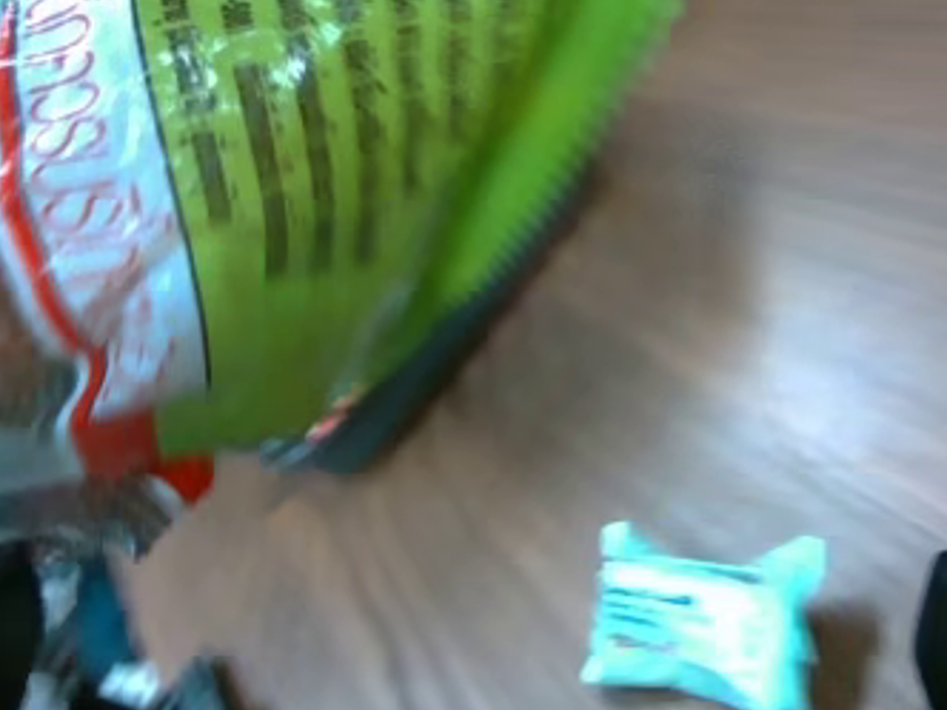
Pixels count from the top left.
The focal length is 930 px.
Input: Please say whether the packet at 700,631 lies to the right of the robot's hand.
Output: Yes.
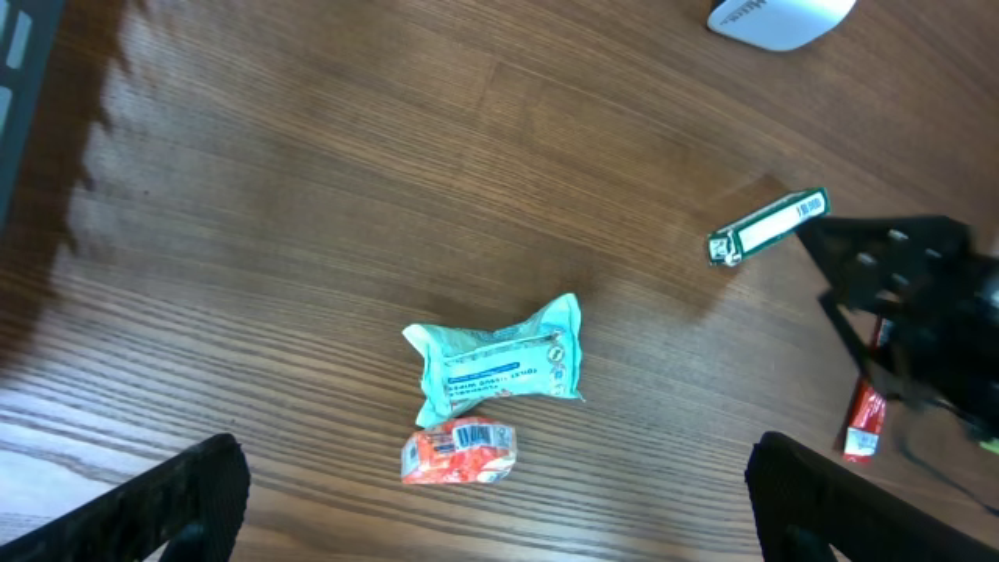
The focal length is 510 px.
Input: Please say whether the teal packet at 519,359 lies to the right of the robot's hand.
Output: Yes.
